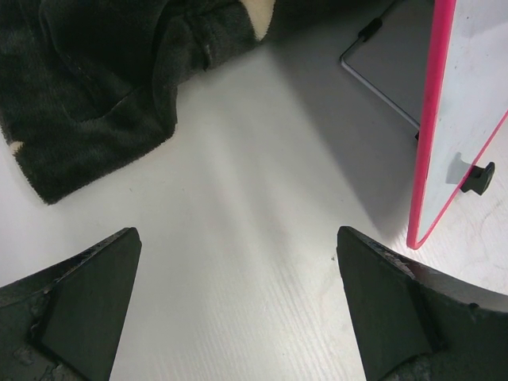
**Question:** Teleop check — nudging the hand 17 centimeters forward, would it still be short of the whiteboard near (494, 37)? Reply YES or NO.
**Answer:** NO

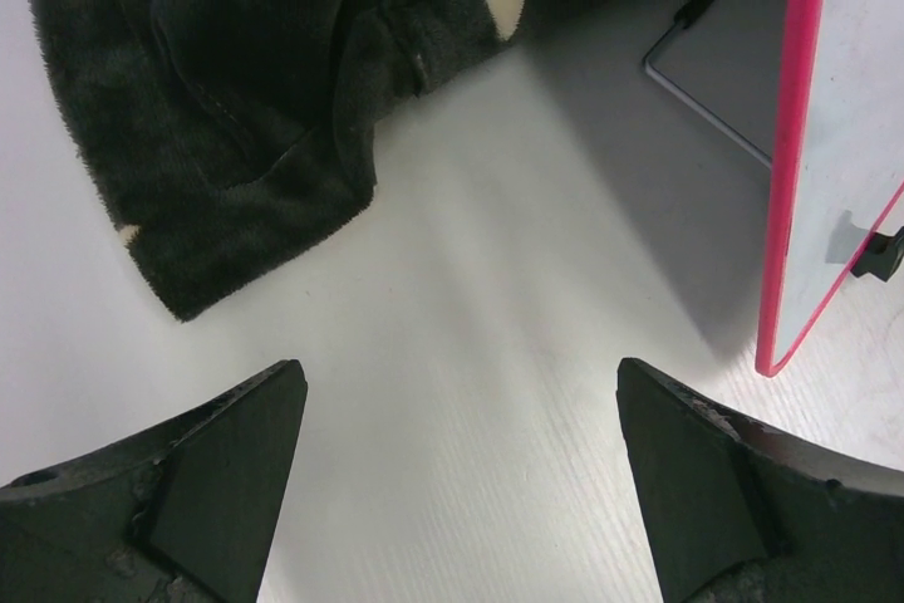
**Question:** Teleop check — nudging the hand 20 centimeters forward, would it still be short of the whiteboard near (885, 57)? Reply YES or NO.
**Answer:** NO

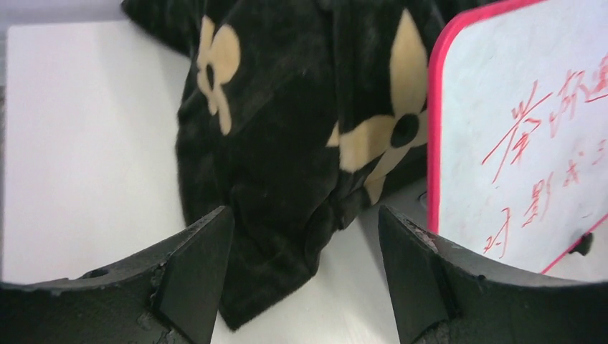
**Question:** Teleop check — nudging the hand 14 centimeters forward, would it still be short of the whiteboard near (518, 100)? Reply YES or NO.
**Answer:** NO

